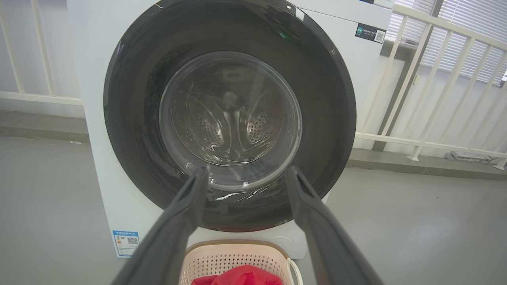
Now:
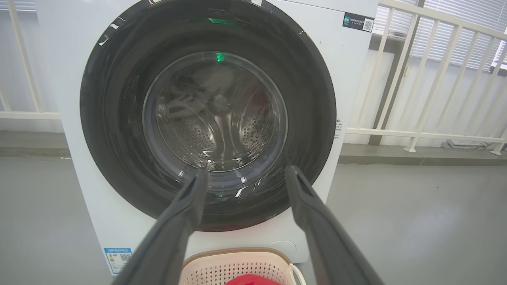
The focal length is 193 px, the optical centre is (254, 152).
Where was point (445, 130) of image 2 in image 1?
[450, 141]
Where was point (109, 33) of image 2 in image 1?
[136, 29]
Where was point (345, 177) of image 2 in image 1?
[347, 180]
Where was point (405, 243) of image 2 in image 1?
[399, 249]
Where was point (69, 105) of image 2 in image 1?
[92, 94]
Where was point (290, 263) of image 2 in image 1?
[288, 258]
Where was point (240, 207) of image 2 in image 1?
[243, 203]
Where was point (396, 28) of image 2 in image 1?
[409, 36]
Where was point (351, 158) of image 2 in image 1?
[354, 163]
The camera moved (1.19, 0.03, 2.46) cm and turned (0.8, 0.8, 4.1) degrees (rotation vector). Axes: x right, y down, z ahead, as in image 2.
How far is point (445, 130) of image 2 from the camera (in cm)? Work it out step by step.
Match in image 1: (450, 141)
Lens distortion: too large to triangulate
Depth by eye ≈ 163.5 cm
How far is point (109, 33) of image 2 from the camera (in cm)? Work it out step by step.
Match in image 1: (136, 29)
Lens distortion: too large to triangulate
Depth by eye ≈ 30.6 cm
